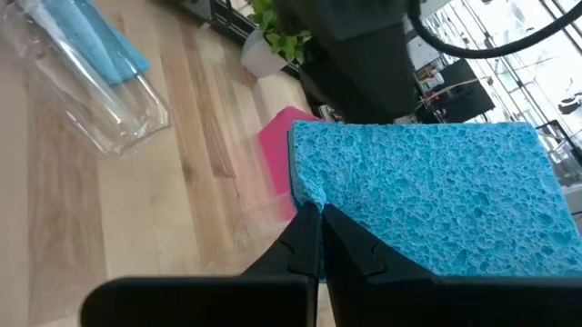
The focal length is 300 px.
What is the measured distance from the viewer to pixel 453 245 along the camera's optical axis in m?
0.11

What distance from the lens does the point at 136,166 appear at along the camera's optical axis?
294mm

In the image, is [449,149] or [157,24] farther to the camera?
[157,24]

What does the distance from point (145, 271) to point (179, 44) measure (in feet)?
1.07

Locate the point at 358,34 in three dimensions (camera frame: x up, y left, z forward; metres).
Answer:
(0.057, -0.030, 0.130)

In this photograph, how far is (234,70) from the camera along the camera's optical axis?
517 millimetres

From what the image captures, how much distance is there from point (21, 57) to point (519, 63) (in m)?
4.38

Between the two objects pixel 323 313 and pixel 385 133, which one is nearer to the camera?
pixel 385 133

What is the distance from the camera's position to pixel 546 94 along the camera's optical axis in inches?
127.36

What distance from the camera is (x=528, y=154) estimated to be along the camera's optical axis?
0.13 m

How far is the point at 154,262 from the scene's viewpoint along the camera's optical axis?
26.3 centimetres

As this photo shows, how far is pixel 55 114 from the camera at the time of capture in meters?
0.26

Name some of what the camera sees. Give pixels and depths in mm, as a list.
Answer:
- sponge [436, 200]: 120 mm
- red tray [276, 149]: 458 mm

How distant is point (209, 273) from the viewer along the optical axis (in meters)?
0.30

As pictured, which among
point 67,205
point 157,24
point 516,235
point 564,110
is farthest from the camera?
point 564,110

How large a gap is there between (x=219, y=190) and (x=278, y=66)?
281 mm

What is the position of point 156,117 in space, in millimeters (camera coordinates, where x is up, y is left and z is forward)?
(54, 155, 341)

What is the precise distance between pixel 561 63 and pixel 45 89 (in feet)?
14.48
